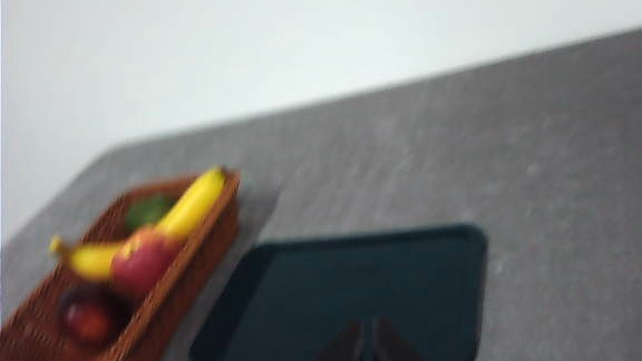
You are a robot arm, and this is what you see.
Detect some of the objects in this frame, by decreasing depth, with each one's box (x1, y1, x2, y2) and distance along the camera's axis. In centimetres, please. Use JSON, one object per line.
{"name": "green avocado", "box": [125, 194, 176, 232], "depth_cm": 60.8}
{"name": "yellow banana", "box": [155, 167, 225, 240], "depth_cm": 56.9}
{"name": "yellow banana", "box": [48, 235, 124, 282], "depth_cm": 54.2}
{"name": "red apple", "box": [111, 227, 181, 300], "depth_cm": 50.3}
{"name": "red apple", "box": [59, 284, 130, 347], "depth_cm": 49.3}

